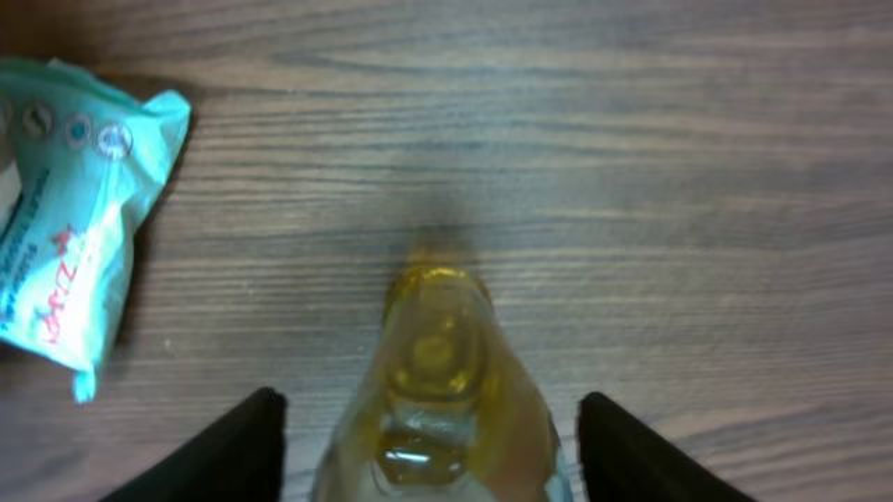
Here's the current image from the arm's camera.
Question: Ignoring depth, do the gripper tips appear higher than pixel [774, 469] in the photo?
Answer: Yes.

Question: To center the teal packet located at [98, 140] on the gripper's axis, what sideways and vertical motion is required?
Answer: Left 12.4 centimetres, then up 4.0 centimetres.

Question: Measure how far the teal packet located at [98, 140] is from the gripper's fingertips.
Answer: About 15.8 centimetres.

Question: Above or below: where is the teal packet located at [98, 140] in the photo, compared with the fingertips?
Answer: Above.

